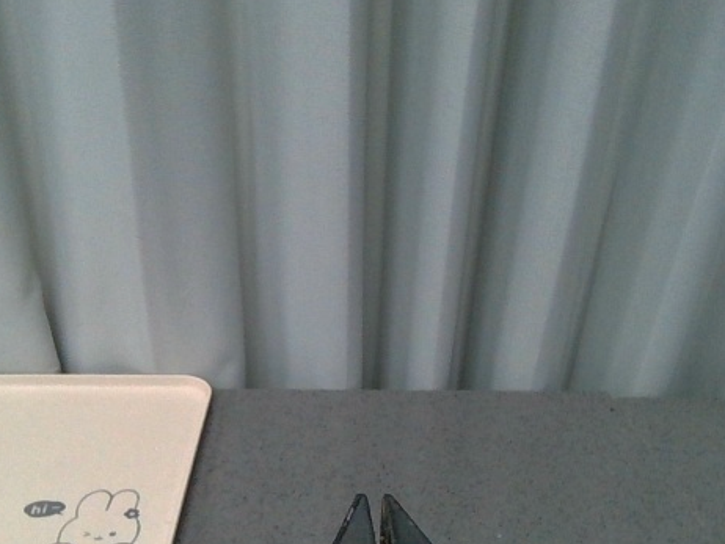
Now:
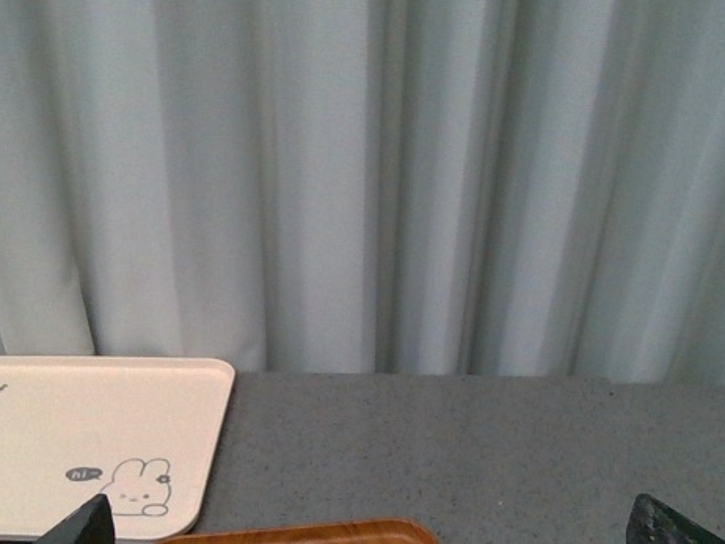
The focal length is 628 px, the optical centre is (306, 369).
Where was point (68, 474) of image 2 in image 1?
[27, 509]
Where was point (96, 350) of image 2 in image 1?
[62, 367]
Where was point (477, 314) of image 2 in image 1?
[470, 325]
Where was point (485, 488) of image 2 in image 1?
[482, 519]
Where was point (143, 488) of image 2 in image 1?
[109, 524]
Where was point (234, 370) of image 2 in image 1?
[211, 388]
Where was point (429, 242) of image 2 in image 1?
[418, 249]
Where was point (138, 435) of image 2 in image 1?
[106, 462]
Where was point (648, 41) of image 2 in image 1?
[652, 33]
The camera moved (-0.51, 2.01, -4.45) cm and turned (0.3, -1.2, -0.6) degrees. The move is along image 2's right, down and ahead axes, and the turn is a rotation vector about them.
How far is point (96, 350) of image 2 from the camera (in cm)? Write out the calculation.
Match in image 1: (62, 367)
Lens distortion: small
With the camera's turn undone = (62, 367) rotated by (-0.3, 1.2, 0.6) degrees = (77, 368)
Parallax in x = 77 - 96 = -19 px
Pixels from centre = 77 - 306 = -229 px
Depth = (focal length * move right - pixels from centre * move ahead) / parallax = (628 * (-0.51) - (-229) * (-4.45)) / (-19) = (-320.28 - 1019.05) / (-19) = -1339.33 / (-19) = 70.5 cm
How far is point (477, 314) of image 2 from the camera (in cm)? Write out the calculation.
Match in image 1: (470, 325)
Lens distortion: small
With the camera's turn undone = (470, 325) rotated by (-0.3, 1.2, 0.6) degrees = (485, 330)
Parallax in y = 330 - 314 = 16 px
Pixels from centre = 330 - 369 = -39 px
Depth = (focal length * move down - pixels from centre * move ahead) / parallax = (628 * 2.01 - (-39) * (-4.45)) / 16 = (1262.28 - 173.55) / 16 = 1088.73 / 16 = 68.0 cm
